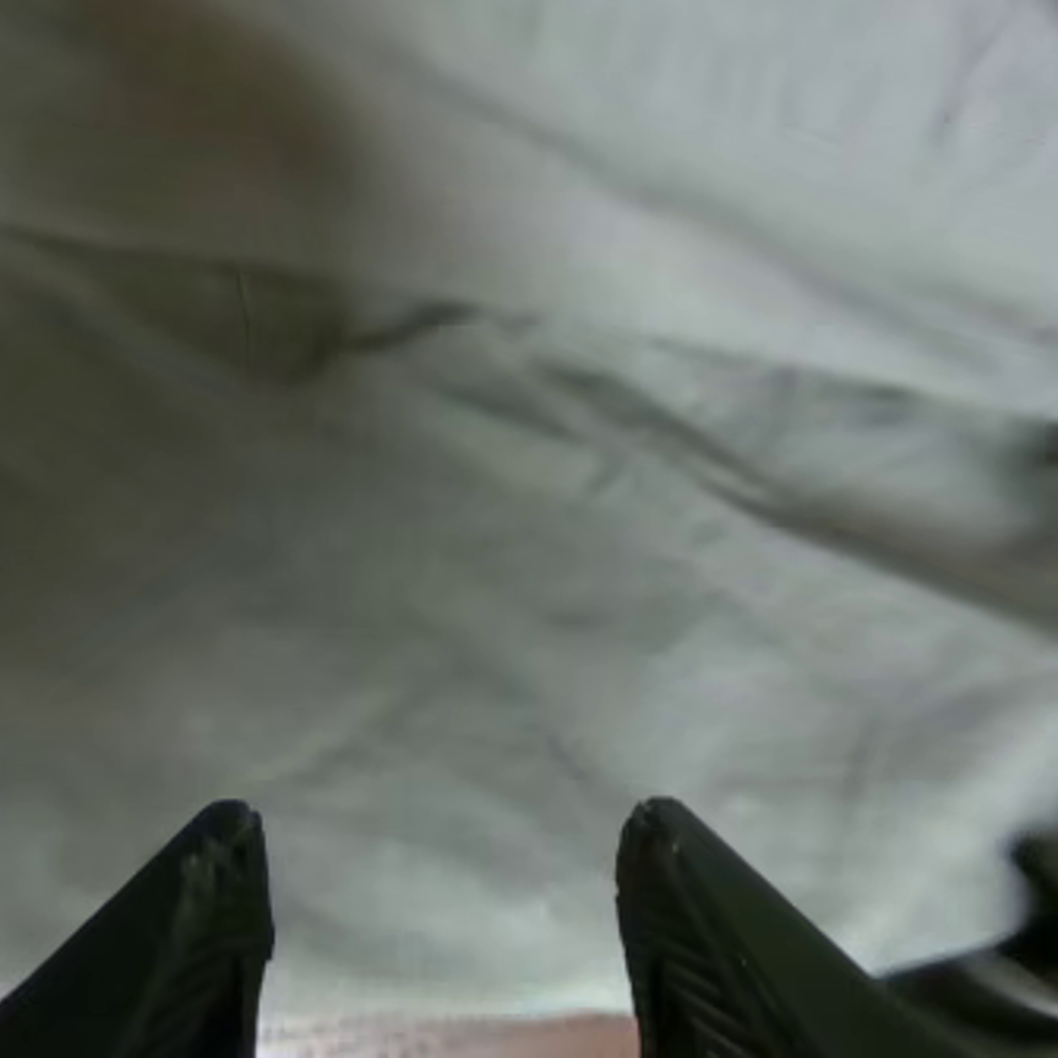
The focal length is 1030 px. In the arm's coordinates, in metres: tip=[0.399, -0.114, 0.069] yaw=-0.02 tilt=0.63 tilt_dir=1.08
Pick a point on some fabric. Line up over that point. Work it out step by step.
Fabric: at (288, 295)
Spot straight below the gripper: (301, 743)
Gap right in the picture ≈ -0.002 m
Gap up in the picture ≈ 0.073 m
Picture right, in the arm's axes = (cos(yaw), sin(yaw)) = (cos(-0.02), sin(-0.02)) = (1.000, -0.020)
Picture up, in the arm's axes = (-sin(yaw), cos(yaw)) = (0.020, 1.000)
Move = gap right × picture right + gap up × picture up = -0.002 × (1.000, -0.020) + 0.073 × (0.020, 1.000) = (-0.001, 0.073) m
Target = tip + move = (0.399, -0.114) + (-0.001, 0.073) = (0.398, -0.041) m
Distance to move = √((-0.001)² + 0.073²) = 0.073 m
Already lined up (within 0.02 m)? 0.073 ≥ 0.02, so no
